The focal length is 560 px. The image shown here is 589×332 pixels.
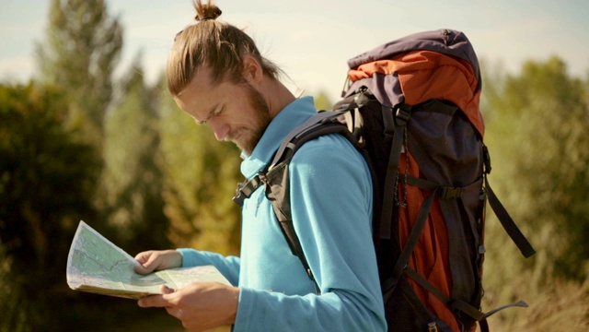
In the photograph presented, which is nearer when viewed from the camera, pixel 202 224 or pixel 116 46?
pixel 202 224

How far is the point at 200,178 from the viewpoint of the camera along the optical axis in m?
8.43

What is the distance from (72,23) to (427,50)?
1668cm

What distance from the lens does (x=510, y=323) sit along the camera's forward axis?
421 cm

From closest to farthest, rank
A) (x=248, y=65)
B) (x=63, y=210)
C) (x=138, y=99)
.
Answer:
(x=248, y=65) → (x=63, y=210) → (x=138, y=99)

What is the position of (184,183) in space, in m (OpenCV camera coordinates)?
(-1.70, 0.28, 8.61)

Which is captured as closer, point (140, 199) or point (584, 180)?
point (584, 180)

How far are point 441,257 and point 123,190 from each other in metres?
9.38

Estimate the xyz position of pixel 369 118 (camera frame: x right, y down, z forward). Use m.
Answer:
(0.24, -0.15, 1.76)

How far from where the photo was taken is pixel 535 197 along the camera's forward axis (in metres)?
4.77

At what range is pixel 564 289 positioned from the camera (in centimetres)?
428

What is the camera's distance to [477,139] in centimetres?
187

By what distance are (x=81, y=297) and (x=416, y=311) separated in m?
7.58

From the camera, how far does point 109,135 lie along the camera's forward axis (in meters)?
11.7

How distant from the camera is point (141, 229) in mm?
10211

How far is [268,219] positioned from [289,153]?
7.6 inches

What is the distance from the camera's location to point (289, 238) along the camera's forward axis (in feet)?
4.89

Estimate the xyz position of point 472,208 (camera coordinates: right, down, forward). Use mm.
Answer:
(578, 139, 1814)

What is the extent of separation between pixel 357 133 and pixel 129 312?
28.3ft

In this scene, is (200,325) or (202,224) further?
(202,224)

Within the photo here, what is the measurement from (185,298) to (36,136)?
6251 mm

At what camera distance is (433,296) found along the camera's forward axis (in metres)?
1.66

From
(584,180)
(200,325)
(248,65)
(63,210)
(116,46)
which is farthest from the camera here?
(116,46)
